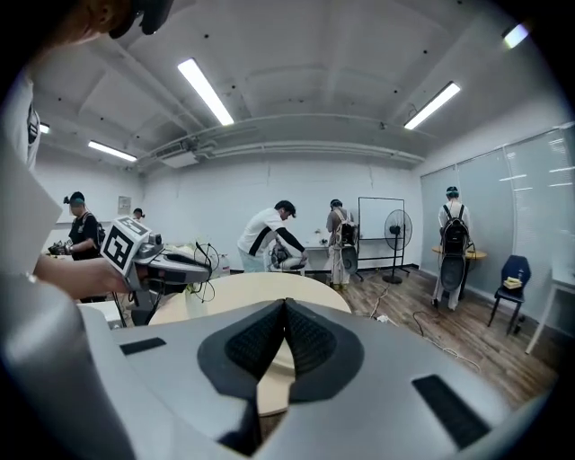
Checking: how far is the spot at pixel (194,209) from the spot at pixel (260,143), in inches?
86.6 in
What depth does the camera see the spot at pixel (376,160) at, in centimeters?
269.0 cm
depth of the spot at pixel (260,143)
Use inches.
88.5 in
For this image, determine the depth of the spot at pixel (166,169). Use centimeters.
289.7 cm
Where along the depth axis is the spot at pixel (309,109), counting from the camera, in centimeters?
223.3 cm
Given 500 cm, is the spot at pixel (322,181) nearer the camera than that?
Yes
